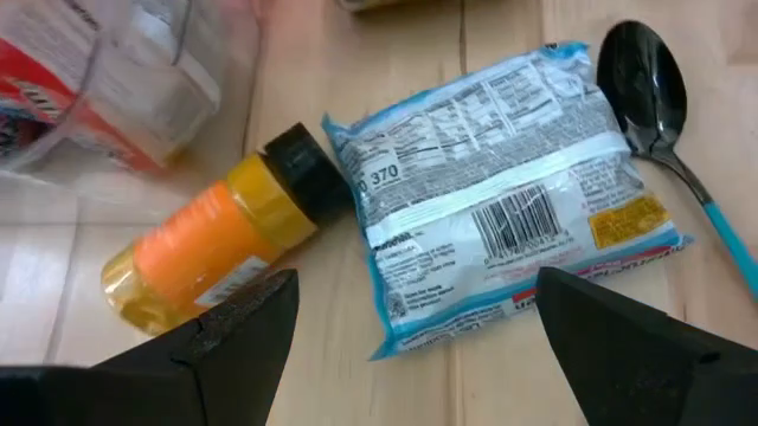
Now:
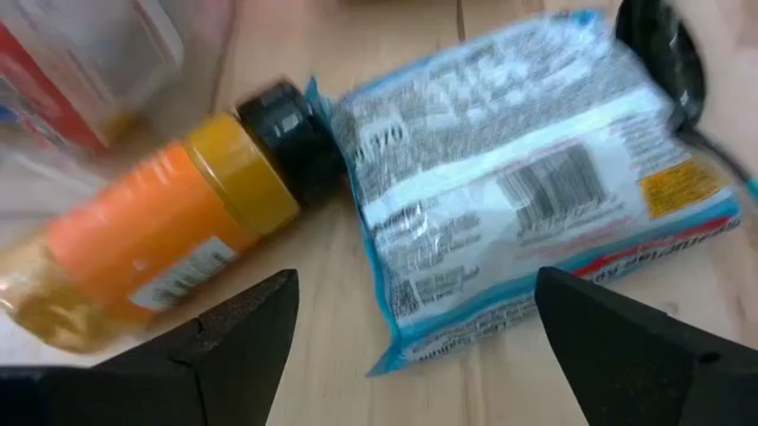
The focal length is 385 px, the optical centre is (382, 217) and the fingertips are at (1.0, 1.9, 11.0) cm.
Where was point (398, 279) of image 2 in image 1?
[391, 290]
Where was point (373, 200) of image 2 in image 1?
[374, 224]
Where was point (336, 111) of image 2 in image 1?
[345, 143]
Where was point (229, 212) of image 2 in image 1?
[260, 235]
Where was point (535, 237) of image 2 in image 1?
[500, 262]
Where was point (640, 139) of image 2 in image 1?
[595, 180]
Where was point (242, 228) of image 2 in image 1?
[271, 246]
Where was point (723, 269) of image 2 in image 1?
[676, 280]
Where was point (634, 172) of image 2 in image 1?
[586, 210]
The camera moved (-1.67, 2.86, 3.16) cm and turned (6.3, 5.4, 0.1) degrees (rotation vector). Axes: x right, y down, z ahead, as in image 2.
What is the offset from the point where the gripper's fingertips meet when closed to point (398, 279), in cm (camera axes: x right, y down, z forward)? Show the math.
Same point in image 1: (391, 290)
Lens distortion: small
With the camera's turn undone = (391, 290) rotated by (-6.3, -5.4, -0.1) degrees = (355, 335)
Parallax in y = 335 − 279 = 56 px
Pixels from centre = 335 − 217 = 118 px
Depth = (focal length × move down − pixels from centre × move ahead) ÷ parallax = (385 × 2.86 − 118 × 3.16) ÷ 56 = (1101.1 − 372.88) ÷ 56 = 728.22 ÷ 56 = 13.0 cm
Right of the camera = (x − centre x) × depth ÷ focal length = (398 − 382) × 13.0 ÷ 385 = 0.5 cm
Down from the camera = (y − centre y) × depth ÷ focal length = (279 − 217) × 13.0 ÷ 385 = 2.1 cm
Offset = (right, down, depth) − fingertips = (0.5, 2.1, 13.0) − (1.0, 1.9, 11.0) = (-0.5, 0.2, 2.0) cm
Between the fingers? no
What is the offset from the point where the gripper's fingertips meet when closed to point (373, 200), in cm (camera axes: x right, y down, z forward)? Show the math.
Same point in image 1: (374, 224)
Lens distortion: small
With the camera's turn undone = (374, 224) rotated by (-6.3, -5.4, -0.1) degrees = (337, 267)
Parallax in y = 267 − 200 = 67 px
Pixels from centre = 267 − 217 = 50 px
Depth = (focal length × move down − pixels from centre × move ahead) ÷ parallax = (385 × 2.86 − 50 × 3.16) ÷ 67 = (1101.1 − 158) ÷ 67 = 943.1 ÷ 67 = 14.1 cm
Right of the camera = (x − centre x) × depth ÷ focal length = (373 − 382) × 14.1 ÷ 385 = -0.3 cm
Down from the camera = (y − centre y) × depth ÷ focal length = (200 − 217) × 14.1 ÷ 385 = -0.6 cm
Offset = (right, down, depth) − fingertips = (-0.3, -0.6, 14.1) − (1.0, 1.9, 11.0) = (-1.3, -2.5, 3.1) cm
Between the fingers? no
